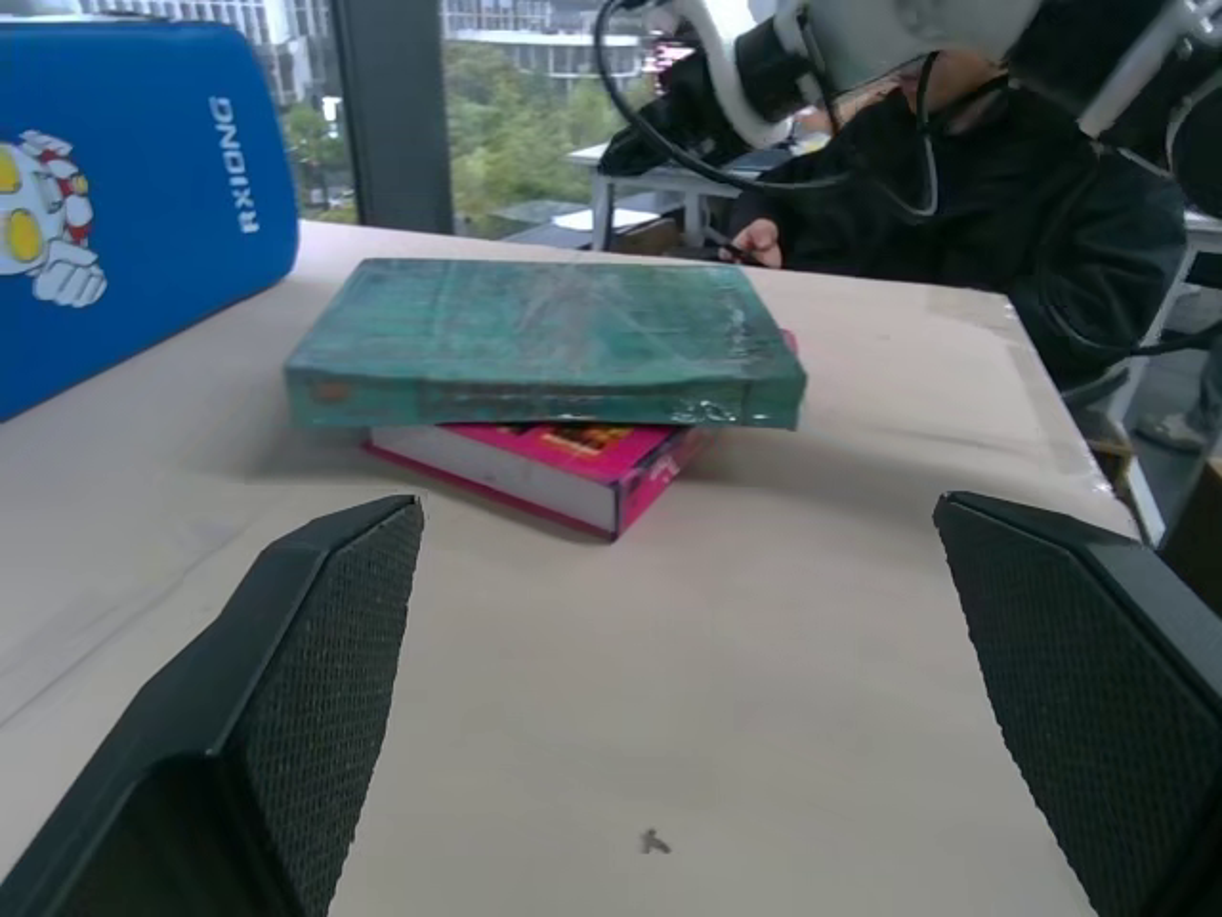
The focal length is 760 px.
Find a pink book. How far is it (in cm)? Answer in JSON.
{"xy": [587, 476], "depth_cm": 30.6}
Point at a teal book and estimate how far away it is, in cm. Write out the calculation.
Position in the image: (422, 342)
Edge pixels: (300, 343), (785, 343)
Apparent span = 785 - 300 = 485 px
Actual span ≈ 22.5 cm
Distance from the camera = focal length × actual span / apparent span = 760 × 22.5 / 485 = 35.3 cm
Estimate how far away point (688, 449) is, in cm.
36.1
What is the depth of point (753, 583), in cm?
29.1
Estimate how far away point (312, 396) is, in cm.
32.7
